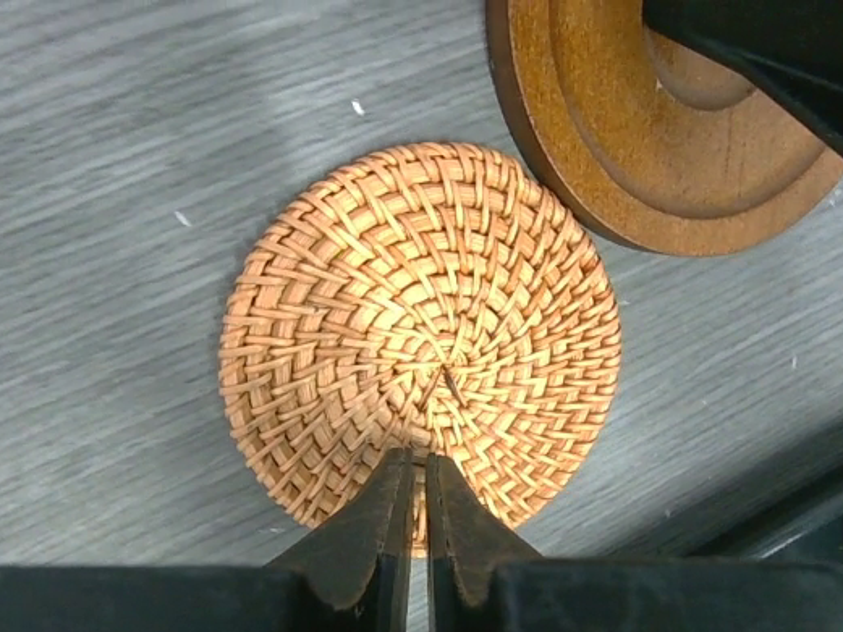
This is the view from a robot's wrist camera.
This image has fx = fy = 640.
1. What gripper opening do I need for the round orange woven coaster? (in cm)
9.6 centimetres
